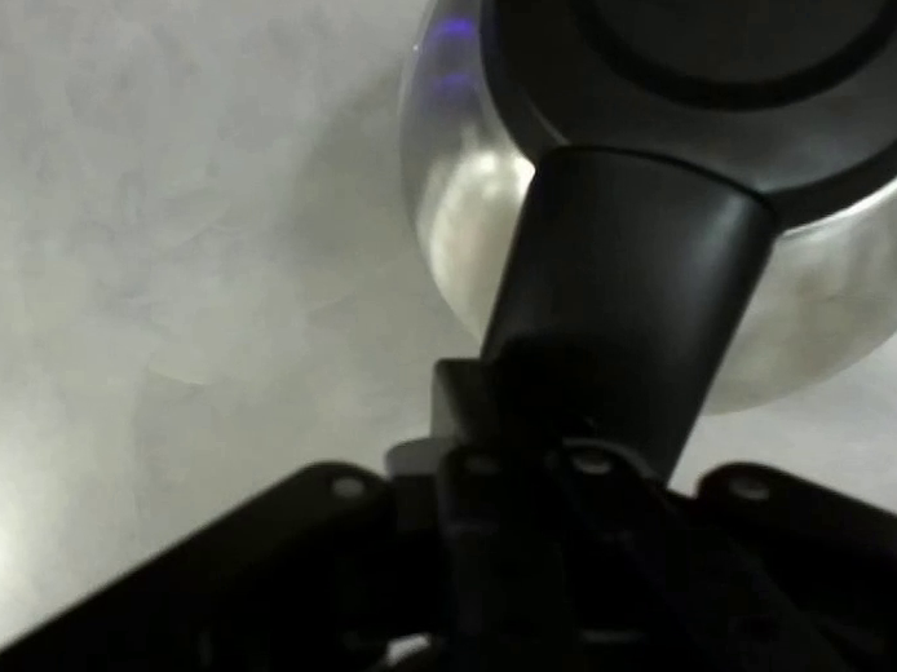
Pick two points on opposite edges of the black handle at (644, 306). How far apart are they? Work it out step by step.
Actual size ≈ 4.1 cm
Edge pixels: (512, 248), (727, 343)
Size in the image = √((727 - 512)² + (343 - 248)²) = 235 px
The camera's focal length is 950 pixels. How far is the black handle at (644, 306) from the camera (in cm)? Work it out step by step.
Distance = focal length × actual size / size in the image = 950 × 4.1 / 235 = 16.6 cm
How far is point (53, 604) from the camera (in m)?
0.444
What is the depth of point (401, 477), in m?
0.134
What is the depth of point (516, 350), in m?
0.172
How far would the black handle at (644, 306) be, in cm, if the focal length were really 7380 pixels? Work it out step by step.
Distance = focal length × actual size / size in the image = 7380 × 4.1 / 235 = 128.8 cm
